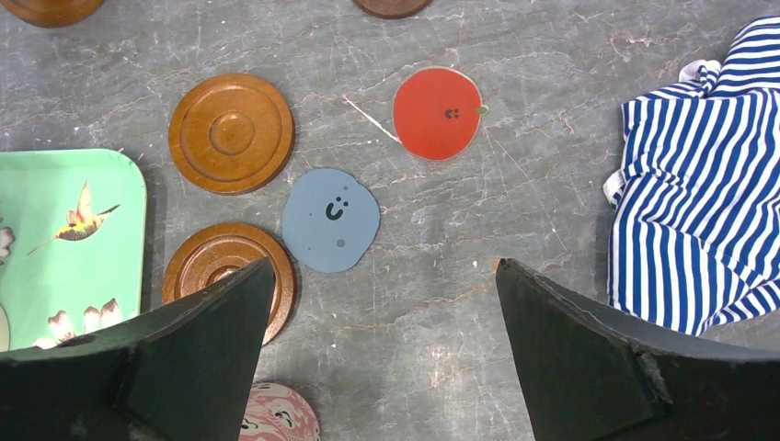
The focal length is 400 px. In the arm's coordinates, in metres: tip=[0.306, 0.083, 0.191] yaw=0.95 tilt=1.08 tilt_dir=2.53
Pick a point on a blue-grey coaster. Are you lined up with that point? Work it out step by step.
Blue-grey coaster: pixel (331, 209)
Going straight down, the gripper lands at: (392, 283)
Error right in the image ≈ -0.051 m
Error up in the image ≈ 0.063 m
Image right, in the arm's axes = (cos(yaw), sin(yaw)) = (cos(0.95), sin(0.95)) = (0.582, 0.813)
Image up, in the arm's axes = (-sin(yaw), cos(yaw)) = (-0.813, 0.582)
Move = error right × image right + error up × image up = -0.051 × (0.582, 0.813) + 0.063 × (-0.813, 0.582) = (-0.081, -0.005) m
Goal = tip + move = (0.306, 0.083) + (-0.081, -0.005) = (0.225, 0.078) m
Distance to move = √((-0.081)² + (-0.005)²) = 0.081 m
Lined up (within 0.02 m)? 0.081 ≥ 0.02, so no
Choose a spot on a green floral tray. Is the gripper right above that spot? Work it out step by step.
Green floral tray: pixel (72, 190)
Going straight down, the gripper lands at: (392, 283)
Error right in the image ≈ -0.280 m
Error up in the image ≈ 0.080 m
Image right, in the arm's axes = (cos(yaw), sin(yaw)) = (cos(0.95), sin(0.95)) = (0.582, 0.813)
Image up, in the arm's axes = (-sin(yaw), cos(yaw)) = (-0.813, 0.582)
Move = error right × image right + error up × image up = -0.280 × (0.582, 0.813) + 0.080 × (-0.813, 0.582) = (-0.228, -0.181) m
Goal = tip + move = (0.306, 0.083) + (-0.228, -0.181) = (0.078, -0.098) m
Distance to move = √((-0.228)² + (-0.181)²) = 0.291 m
Lined up (within 0.02 m)? 0.291 ≥ 0.02, so no
